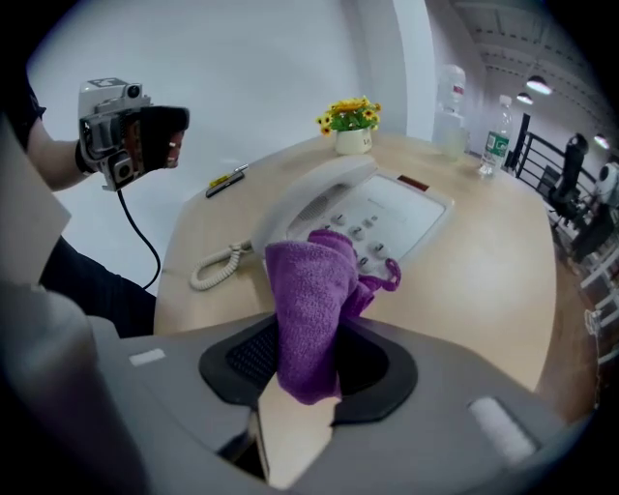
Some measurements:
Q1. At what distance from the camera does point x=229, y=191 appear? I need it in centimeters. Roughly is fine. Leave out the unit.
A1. 45

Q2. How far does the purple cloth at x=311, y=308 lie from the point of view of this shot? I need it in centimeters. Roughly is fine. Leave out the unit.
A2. 8

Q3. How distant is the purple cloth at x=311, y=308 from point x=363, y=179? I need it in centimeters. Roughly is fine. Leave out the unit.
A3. 17

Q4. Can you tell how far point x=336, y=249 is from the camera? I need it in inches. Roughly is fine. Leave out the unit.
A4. 4

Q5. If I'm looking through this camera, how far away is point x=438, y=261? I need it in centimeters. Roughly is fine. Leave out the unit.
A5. 15

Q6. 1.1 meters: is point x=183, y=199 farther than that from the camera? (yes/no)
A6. No.

